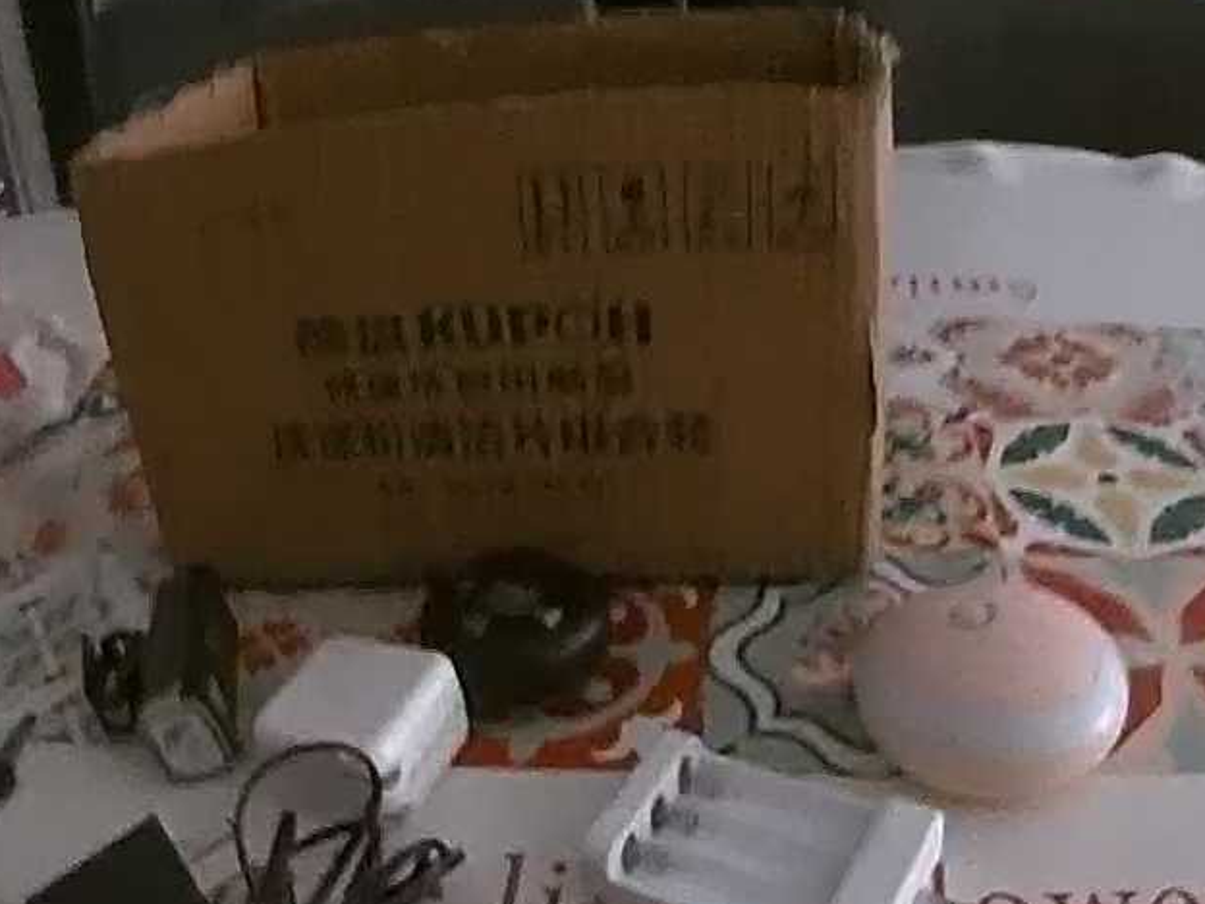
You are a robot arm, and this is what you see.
Q1. Which side of the white battery charger needs a block so the pink dome can't slide sideways into it, left or right, from the camera's view?
A1. right

Q2. From the camera's view, which side of the pink dome faces away from the white battery charger, right or left, so a sideways reach there won't hit the white battery charger?
A2. right

Q3. If objects were handed over in order from the top of the image to the bottom, which of the pink dome or the white battery charger would be handed over first?
A3. the pink dome

Q4. Which of the pink dome or the white battery charger survives longer if the picture is cropped upward from its bottom?
A4. the pink dome

